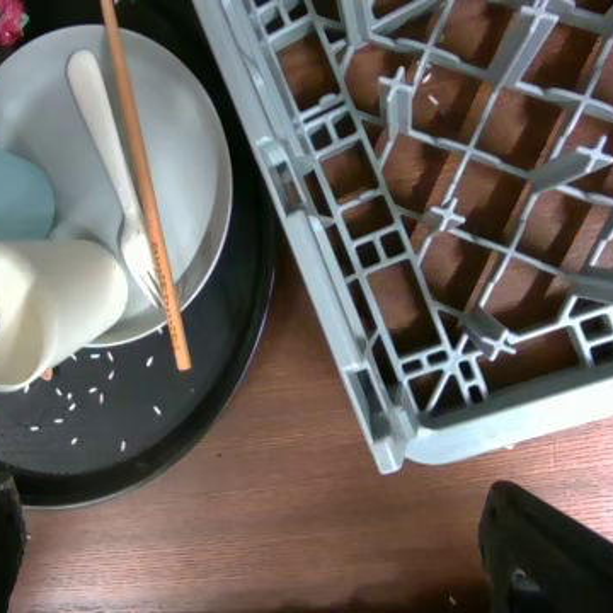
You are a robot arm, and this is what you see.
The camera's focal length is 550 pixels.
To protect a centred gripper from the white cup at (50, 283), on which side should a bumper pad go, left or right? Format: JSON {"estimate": "left"}
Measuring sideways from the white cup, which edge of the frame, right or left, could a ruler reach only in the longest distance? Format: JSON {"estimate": "right"}
